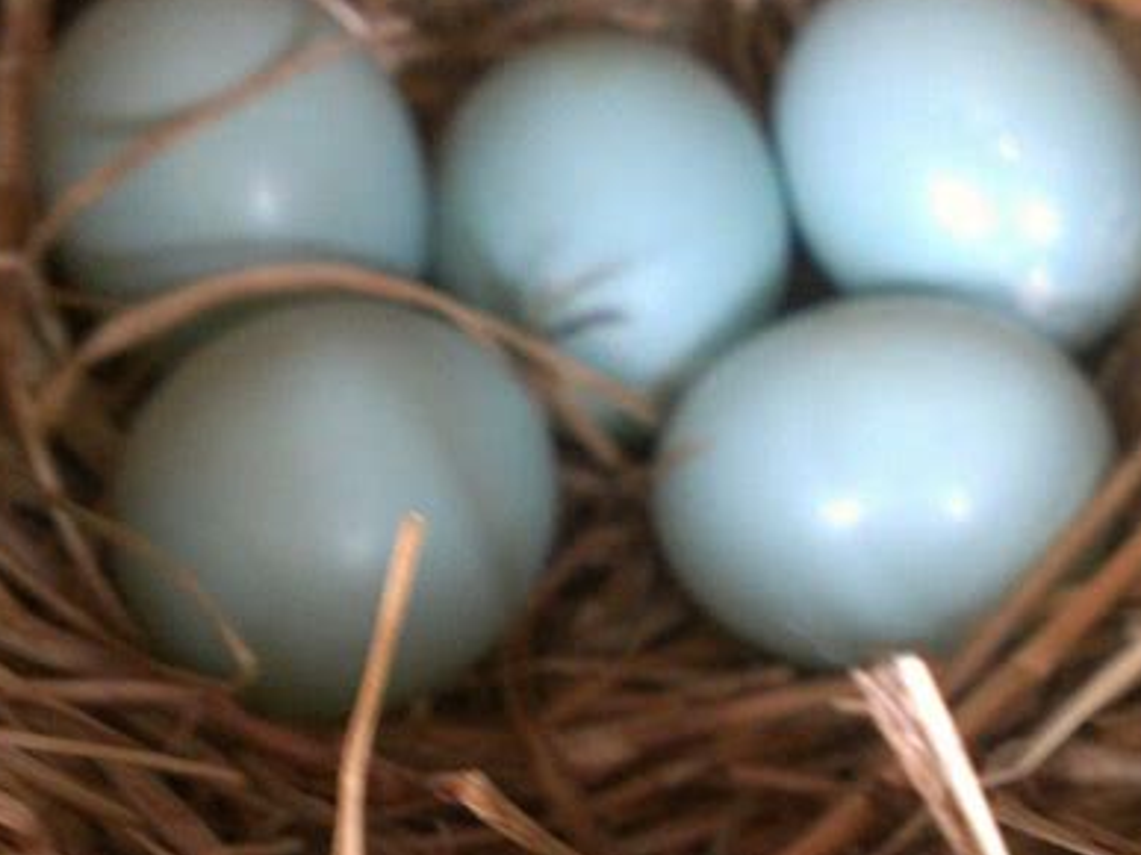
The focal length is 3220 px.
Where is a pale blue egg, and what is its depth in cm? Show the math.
Location: (874, 473)
Edges: (667, 549), (1098, 402)
Size in the image = sqrt((1098 - 667)^2 + (549 - 402)^2) = 455 px
Actual size: about 2.0 cm
Distance = focal length * actual size / size in the image = 3220 * 2.0 / 455 = 14.2 cm
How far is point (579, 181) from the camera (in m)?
0.148
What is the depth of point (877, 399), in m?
0.140
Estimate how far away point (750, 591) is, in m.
0.144
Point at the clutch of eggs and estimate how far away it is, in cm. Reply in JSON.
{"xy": [629, 287], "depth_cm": 15.0}
